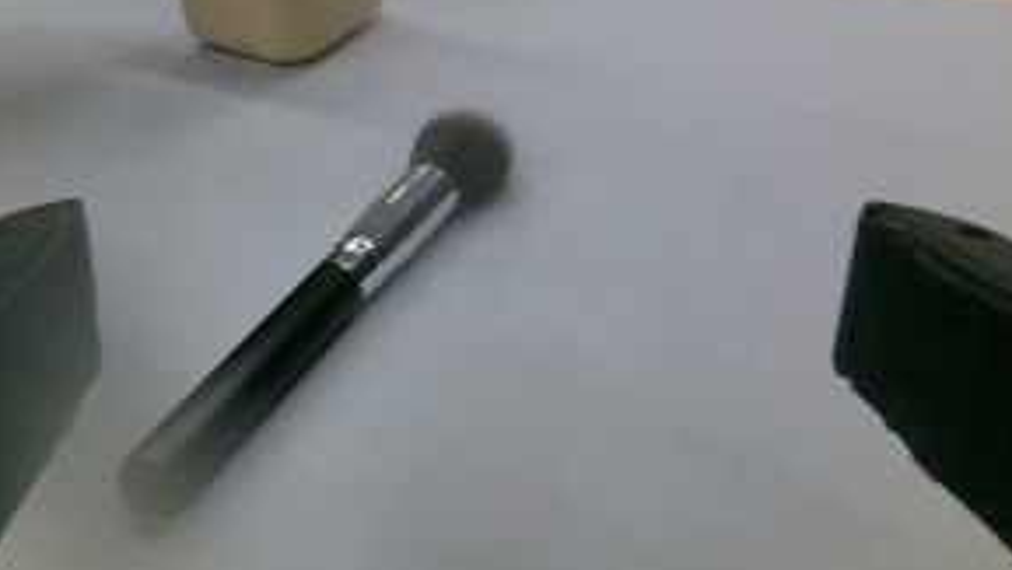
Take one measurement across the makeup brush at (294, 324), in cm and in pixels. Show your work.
Real size ≈ 15.4 cm
Edges: (125, 494), (494, 126)
Size in pixels = sqrt((494 - 125)^2 + (494 - 126)^2) = 521 px
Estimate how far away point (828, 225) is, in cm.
24.0
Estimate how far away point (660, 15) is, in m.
0.374
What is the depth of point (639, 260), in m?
0.234
